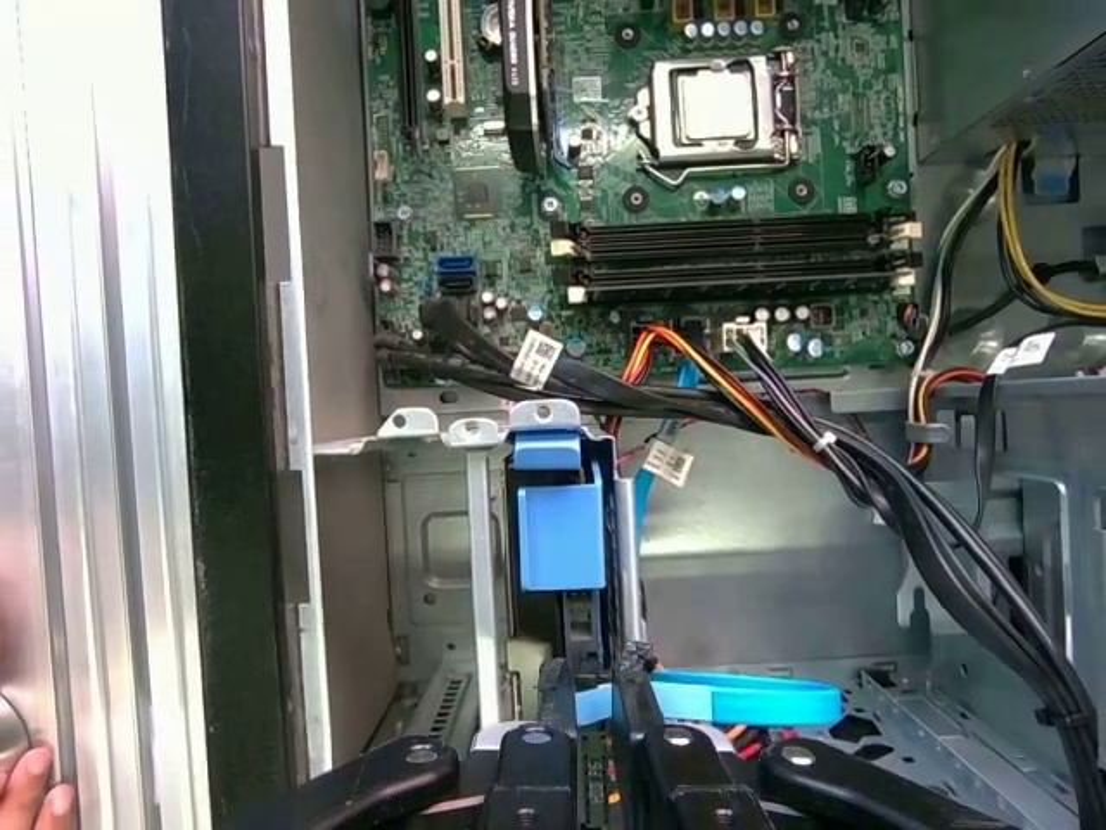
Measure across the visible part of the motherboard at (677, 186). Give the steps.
Real span ≈ 24.4 cm
Endpoints: (372, 186), (911, 186)
Span in the image = 911 - 372 = 539 px
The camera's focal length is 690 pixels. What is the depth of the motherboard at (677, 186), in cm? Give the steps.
Distance from the camera = focal length * real span / span in the image = 690 * 24.4 / 539 = 31.2 cm
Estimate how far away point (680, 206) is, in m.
0.31
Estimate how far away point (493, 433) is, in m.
0.17
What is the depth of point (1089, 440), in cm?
21.2
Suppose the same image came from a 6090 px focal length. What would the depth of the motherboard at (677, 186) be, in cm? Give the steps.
Distance from the camera = focal length * real span / span in the image = 6090 * 24.4 / 539 = 275.7 cm
